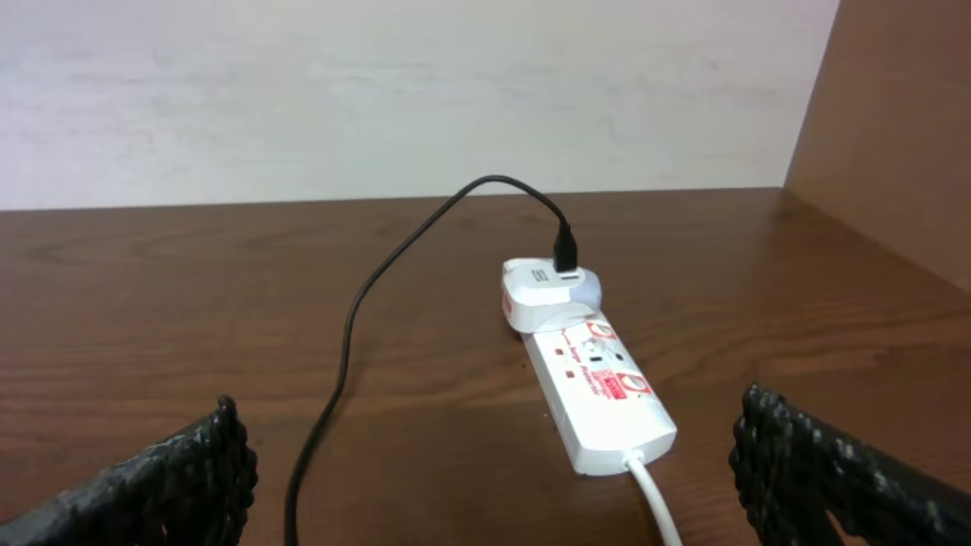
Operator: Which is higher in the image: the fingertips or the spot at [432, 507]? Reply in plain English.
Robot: The fingertips are higher in the image.
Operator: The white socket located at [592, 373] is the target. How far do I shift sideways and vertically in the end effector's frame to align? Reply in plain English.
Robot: In the tool frame, pointing the fingers straight at the white socket located at [592, 373] calls for a shift of 70 millimeters to the right and 119 millimeters down.
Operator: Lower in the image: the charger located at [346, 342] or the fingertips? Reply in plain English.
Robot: The fingertips are lower in the image.
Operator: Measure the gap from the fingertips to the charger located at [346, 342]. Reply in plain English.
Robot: Right now, the charger located at [346, 342] is 290 millimeters from the gripper tips.
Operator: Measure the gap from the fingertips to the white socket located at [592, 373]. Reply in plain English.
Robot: Right now, the white socket located at [592, 373] is 233 millimeters from the gripper tips.
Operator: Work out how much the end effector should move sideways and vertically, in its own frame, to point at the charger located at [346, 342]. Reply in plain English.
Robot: The alignment correction needed for the charger located at [346, 342] in gripper coordinates is 102 millimeters to the left and 129 millimeters down.
